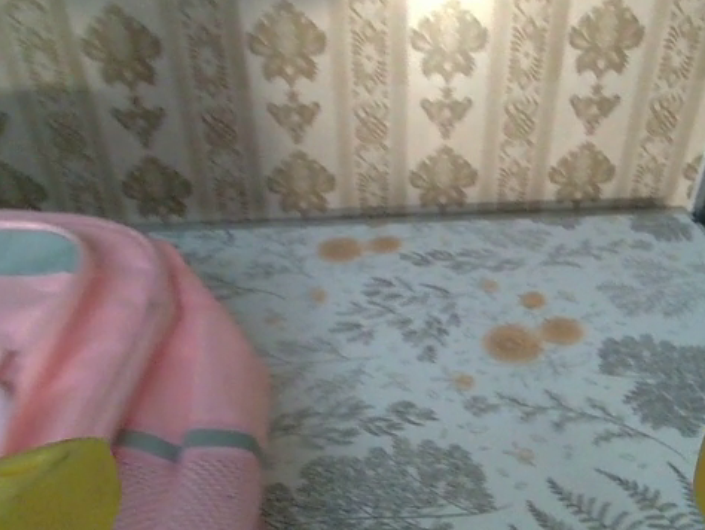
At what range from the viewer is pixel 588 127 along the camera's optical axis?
541 mm

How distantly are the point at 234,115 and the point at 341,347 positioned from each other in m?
0.25

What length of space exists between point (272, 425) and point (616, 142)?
0.42 metres

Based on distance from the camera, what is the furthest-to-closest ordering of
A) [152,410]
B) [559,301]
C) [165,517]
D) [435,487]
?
[559,301] → [435,487] → [152,410] → [165,517]

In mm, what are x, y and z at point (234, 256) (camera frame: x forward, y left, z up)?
(520, 103, 8)

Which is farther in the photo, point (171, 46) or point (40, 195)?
point (40, 195)

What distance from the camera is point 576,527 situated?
0.30m

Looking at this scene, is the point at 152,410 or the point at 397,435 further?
the point at 397,435

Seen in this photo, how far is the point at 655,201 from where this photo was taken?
0.59m

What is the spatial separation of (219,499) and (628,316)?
1.066ft

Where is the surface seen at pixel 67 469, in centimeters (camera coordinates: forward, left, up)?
(8.6, 4.0, -2.9)

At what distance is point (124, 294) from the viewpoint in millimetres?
303

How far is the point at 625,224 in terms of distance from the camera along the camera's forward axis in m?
0.53

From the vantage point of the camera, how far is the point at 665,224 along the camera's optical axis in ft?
1.74

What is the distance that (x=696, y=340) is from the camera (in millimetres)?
403

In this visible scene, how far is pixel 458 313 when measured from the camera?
44.3 cm

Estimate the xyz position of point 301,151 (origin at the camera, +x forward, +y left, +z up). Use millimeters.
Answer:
(559, 48, 109)

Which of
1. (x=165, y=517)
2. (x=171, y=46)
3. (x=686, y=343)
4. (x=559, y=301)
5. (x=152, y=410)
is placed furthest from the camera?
(x=171, y=46)

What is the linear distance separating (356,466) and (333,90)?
1.089 ft

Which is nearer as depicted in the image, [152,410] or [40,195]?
[152,410]

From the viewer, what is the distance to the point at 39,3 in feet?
1.60

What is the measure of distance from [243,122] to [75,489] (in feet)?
1.60

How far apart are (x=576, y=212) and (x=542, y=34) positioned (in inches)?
7.31
